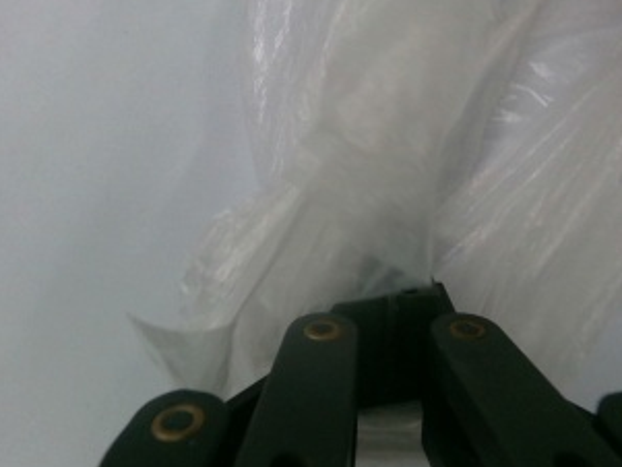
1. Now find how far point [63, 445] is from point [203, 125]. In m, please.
As the crow flies, point [203, 125] to point [63, 445] is 0.095 m.
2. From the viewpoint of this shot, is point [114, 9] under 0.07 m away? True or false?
False
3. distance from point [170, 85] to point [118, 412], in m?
The distance from point [170, 85] to point [118, 412] is 0.091 m.
